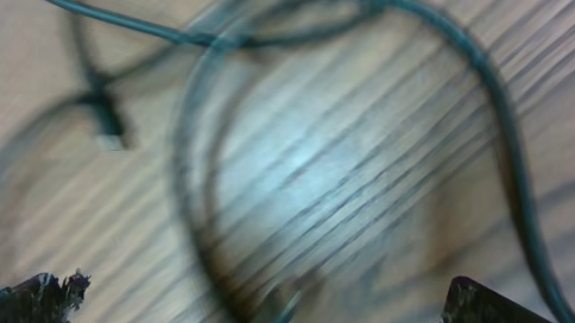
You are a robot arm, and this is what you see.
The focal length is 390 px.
Question: Quick one: depth of point column 56, row 105?
[a] 5.4 cm
[b] 9.5 cm
[c] 16.7 cm
[d] 3.1 cm
Answer: [c] 16.7 cm

Question: Is point column 208, row 10 at a shallower depth than point column 449, row 63?
[a] Yes
[b] No
Answer: [b] No

Question: Report the depth value at point column 441, row 252.
[a] 13.0 cm
[b] 22.8 cm
[c] 7.4 cm
[d] 39.9 cm
Answer: [a] 13.0 cm

Question: what is distance of point column 335, row 57 to the camera
[a] 26.2 cm
[b] 48.6 cm
[c] 7.6 cm
[d] 14.1 cm
Answer: [d] 14.1 cm

Question: What's the range from the camera to point column 557, row 134?
[a] 5.8 cm
[b] 2.7 cm
[c] 12.5 cm
Answer: [c] 12.5 cm

Question: Guess how far point column 409, row 144 is from the lens.
[a] 39.4 cm
[b] 27.5 cm
[c] 13.4 cm
[d] 19.2 cm
Answer: [c] 13.4 cm

Question: What's the straight distance from point column 208, row 10 over to point column 557, row 134?
[a] 13.1 cm
[b] 38.3 cm
[c] 22.4 cm
Answer: [a] 13.1 cm

